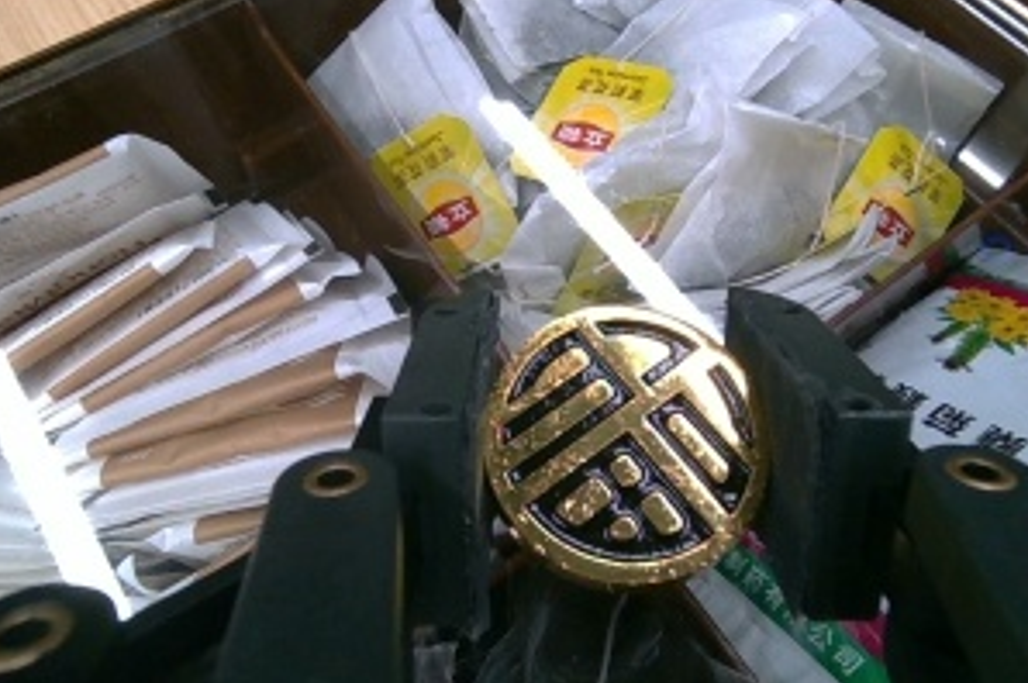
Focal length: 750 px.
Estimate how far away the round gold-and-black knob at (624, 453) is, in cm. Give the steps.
True size ≈ 3.0 cm
Opposite edges: (624, 308), (624, 584)
Size in the image = 584 - 308 = 276 px
Depth = focal length × true size / size in the image = 750 × 3.0 / 276 = 8.2 cm
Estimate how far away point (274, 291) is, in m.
0.147
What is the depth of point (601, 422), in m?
0.082
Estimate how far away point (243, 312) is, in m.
0.145
